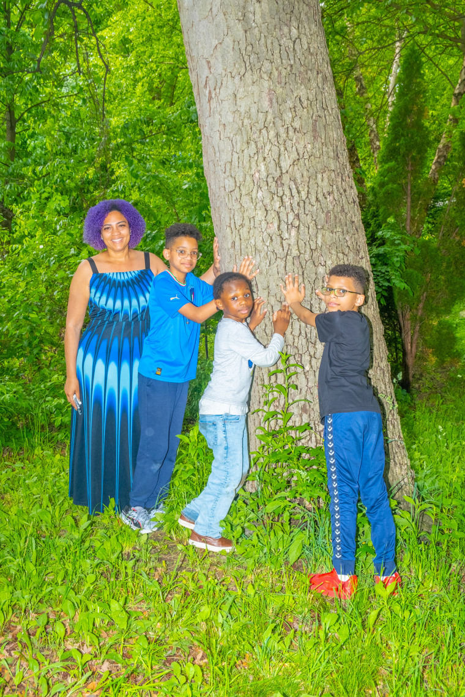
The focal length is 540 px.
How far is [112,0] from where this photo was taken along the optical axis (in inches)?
417

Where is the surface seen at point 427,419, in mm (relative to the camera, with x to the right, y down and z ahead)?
(1896, 688, 5219)

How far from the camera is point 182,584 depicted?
2764 mm

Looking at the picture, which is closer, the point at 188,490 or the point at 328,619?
the point at 328,619

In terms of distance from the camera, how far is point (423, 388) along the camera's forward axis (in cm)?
612

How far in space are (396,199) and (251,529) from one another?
475 cm

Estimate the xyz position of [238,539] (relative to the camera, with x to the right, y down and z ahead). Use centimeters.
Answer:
(3, 108, 304)

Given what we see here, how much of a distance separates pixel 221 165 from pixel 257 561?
7.39ft

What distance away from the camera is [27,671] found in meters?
2.32

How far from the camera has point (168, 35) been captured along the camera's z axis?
11562 millimetres

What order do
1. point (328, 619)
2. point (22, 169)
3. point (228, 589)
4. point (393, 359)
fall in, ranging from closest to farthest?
1. point (328, 619)
2. point (228, 589)
3. point (393, 359)
4. point (22, 169)

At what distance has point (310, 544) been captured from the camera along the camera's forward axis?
2.90m

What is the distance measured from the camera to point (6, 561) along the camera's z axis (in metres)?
3.04

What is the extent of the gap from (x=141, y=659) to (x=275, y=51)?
3.12 metres

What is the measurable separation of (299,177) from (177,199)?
2.96 m

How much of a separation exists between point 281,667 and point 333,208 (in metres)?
2.34

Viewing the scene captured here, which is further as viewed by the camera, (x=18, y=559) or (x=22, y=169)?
(x=22, y=169)

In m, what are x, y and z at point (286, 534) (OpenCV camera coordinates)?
(0.29, 1.01, 2.91)

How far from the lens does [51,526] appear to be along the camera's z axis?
3.39m

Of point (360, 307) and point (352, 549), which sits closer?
point (352, 549)

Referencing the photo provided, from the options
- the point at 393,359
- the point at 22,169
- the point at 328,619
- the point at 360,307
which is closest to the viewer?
the point at 328,619

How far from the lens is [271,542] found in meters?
2.85

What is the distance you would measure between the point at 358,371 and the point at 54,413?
11.4 ft
